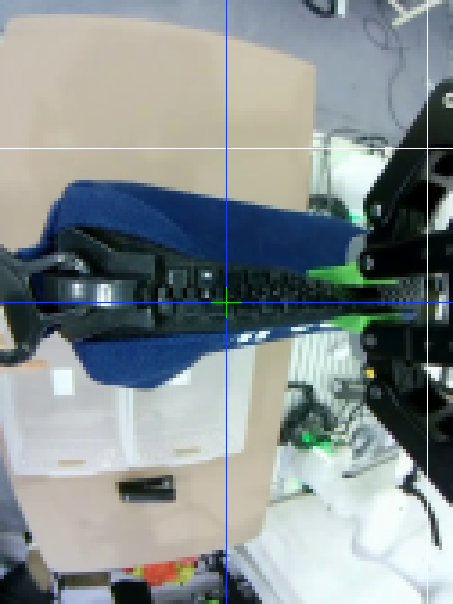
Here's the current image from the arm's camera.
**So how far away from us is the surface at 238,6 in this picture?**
1.278 metres.

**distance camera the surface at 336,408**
0.983 metres.

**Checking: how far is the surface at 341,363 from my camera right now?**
0.958 metres.

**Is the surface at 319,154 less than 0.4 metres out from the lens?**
No.

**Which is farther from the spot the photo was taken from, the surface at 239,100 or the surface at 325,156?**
The surface at 325,156.

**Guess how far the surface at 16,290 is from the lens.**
0.081 metres.

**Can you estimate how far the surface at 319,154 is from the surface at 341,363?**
0.585 metres.

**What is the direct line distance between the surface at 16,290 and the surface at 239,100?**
0.579 metres.

